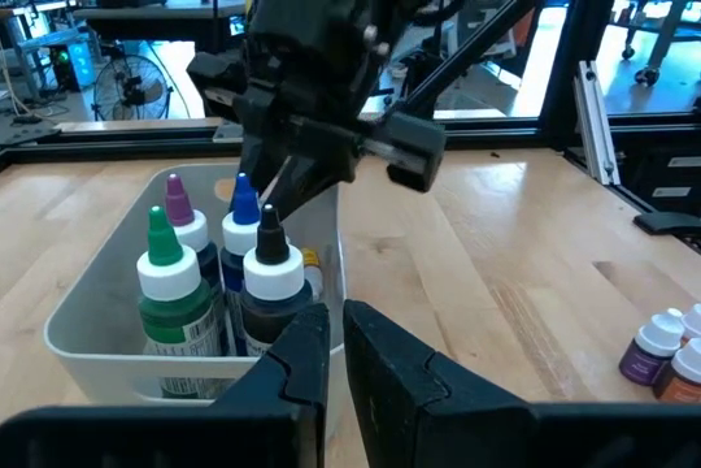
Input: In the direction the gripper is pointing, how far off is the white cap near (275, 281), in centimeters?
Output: around 5.6 cm
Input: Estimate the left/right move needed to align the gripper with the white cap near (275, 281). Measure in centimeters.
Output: 1.7 cm to the left
